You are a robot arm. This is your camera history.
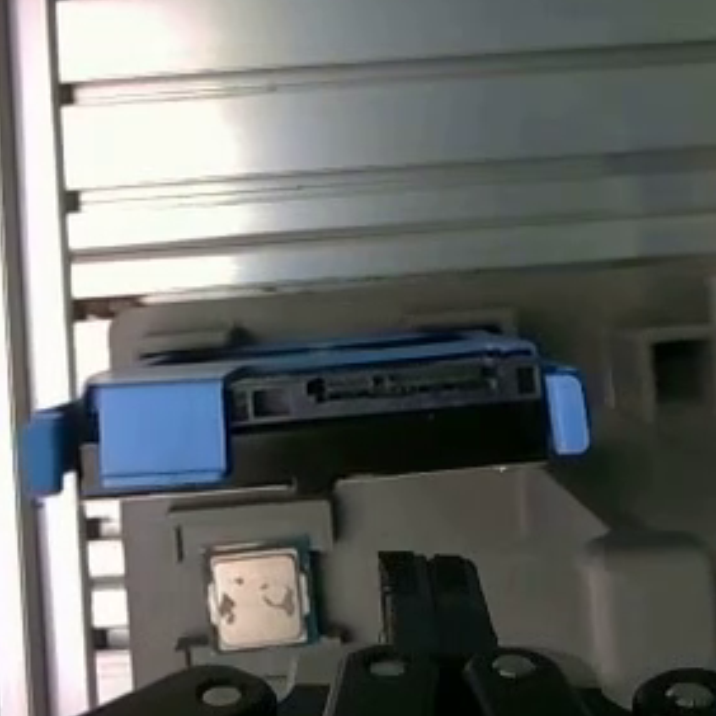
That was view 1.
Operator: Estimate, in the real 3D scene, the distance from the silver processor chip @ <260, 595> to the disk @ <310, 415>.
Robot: 15.9 centimetres.
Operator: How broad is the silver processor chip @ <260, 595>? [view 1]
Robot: 3.8 centimetres.
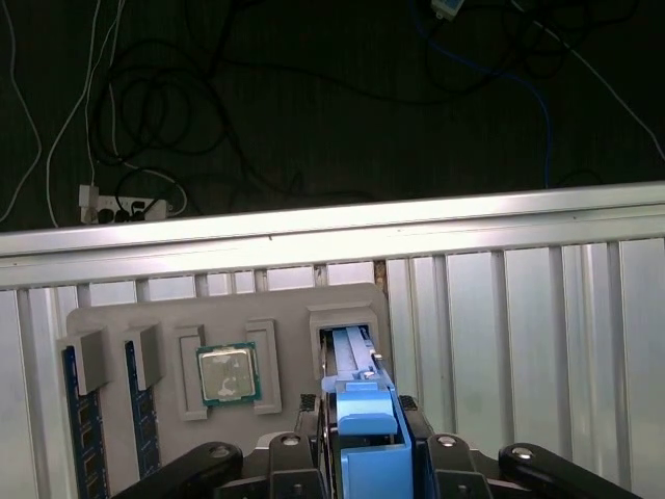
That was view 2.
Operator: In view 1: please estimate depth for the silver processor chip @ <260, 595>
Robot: 34.4 centimetres.
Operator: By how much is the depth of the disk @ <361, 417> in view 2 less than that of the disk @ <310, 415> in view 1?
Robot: 8.9 centimetres.
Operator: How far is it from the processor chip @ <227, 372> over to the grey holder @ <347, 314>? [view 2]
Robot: 8.4 centimetres.
